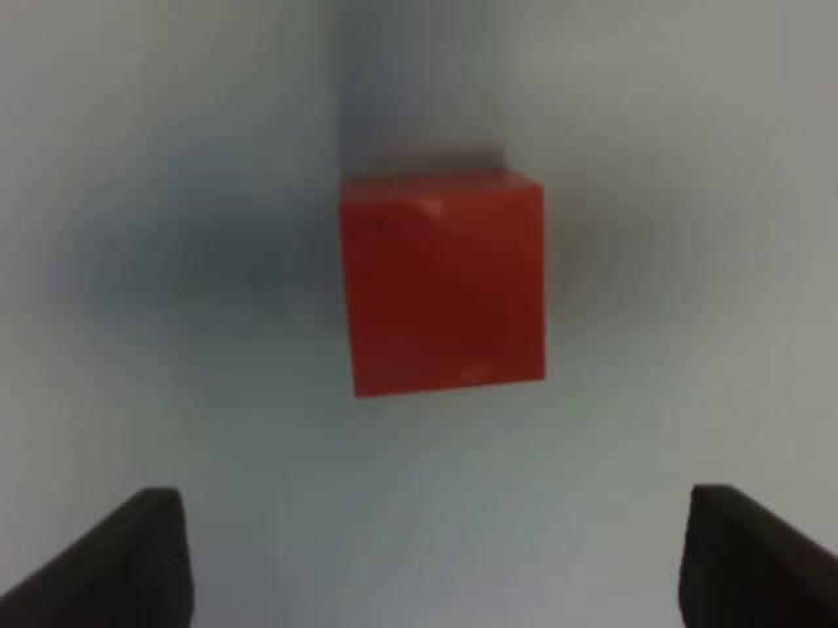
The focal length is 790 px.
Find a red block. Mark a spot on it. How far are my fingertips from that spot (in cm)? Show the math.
Where the fingertips would meet: pixel (448, 512), depth ≈ 12.4 cm
Red block: pixel (443, 249), depth ≈ 16.0 cm
Forward = object depth - fingertip depth = 16.0 - 12.4 = 3.6 cm
Right of the fingertips ≈ 0.0 cm
Down from the fingertips ≈ -4.4 cm
Total distance = sqrt(forward^2 + right^2 + down^2) = sqrt(3.6^2 + 0.0^2 + (-4.4)^2) = 5.7 cm
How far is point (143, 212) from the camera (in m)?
0.190
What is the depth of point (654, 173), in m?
0.196
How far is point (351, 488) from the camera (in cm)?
20.9
